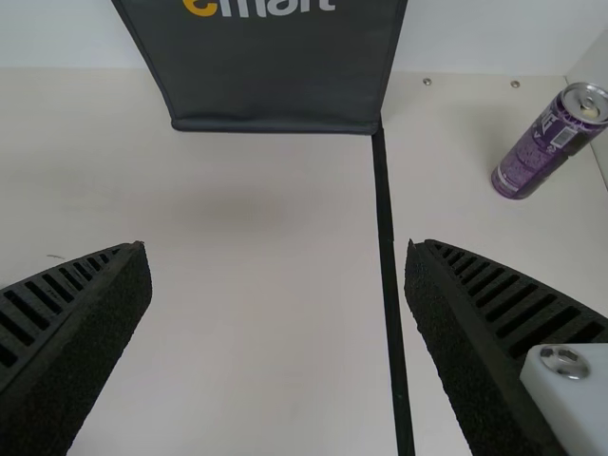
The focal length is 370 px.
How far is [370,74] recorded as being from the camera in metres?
0.447

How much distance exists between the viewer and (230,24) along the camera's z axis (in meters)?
0.379

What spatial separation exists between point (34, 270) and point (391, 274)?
429 mm

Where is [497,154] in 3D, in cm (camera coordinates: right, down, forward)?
(27.4, -10.4, 52.8)

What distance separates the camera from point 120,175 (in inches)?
19.65

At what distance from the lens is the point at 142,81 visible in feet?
1.865

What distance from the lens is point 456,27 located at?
0.515m

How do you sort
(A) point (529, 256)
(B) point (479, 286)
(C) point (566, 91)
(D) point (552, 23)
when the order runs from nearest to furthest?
(B) point (479, 286), (C) point (566, 91), (A) point (529, 256), (D) point (552, 23)

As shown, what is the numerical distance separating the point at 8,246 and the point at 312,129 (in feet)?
1.362

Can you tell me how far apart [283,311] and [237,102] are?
273 millimetres

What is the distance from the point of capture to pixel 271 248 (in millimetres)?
462

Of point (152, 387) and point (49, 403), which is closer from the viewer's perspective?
point (49, 403)

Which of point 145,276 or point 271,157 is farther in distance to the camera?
point 271,157

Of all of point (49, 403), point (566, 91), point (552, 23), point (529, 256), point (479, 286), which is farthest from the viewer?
point (552, 23)

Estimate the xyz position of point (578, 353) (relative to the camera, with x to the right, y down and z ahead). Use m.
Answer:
(0.046, 0.021, 0.062)

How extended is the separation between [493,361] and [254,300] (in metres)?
0.383

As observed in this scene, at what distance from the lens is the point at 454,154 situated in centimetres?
52.6

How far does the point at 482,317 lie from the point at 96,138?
57.3 centimetres

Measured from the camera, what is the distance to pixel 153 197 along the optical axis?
1.597ft

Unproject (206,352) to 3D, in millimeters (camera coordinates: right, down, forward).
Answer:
(-108, 138, 409)

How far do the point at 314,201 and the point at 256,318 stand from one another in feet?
0.545

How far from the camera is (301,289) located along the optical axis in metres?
0.441

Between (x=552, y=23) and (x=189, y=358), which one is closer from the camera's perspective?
(x=189, y=358)
